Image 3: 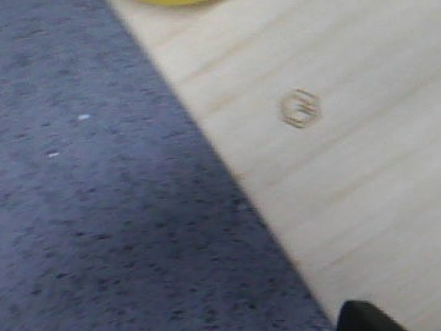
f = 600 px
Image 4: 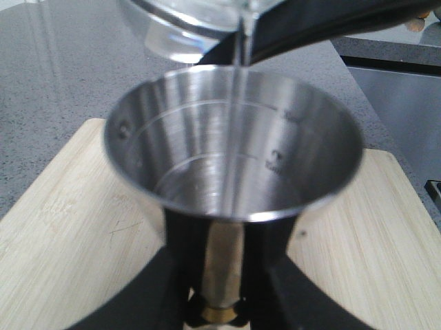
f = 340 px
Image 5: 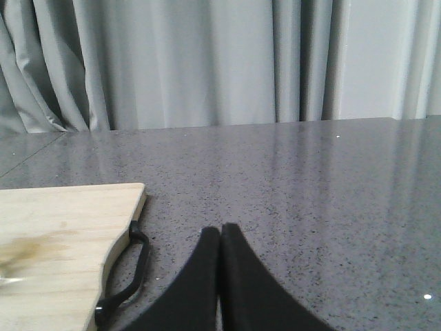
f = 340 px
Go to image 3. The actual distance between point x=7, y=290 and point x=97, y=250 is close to 4.5 cm.
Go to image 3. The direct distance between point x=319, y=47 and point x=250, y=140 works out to 5.1 cm.
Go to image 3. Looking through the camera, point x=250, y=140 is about 26.3 cm away.
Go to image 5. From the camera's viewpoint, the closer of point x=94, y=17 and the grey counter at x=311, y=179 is the grey counter at x=311, y=179.
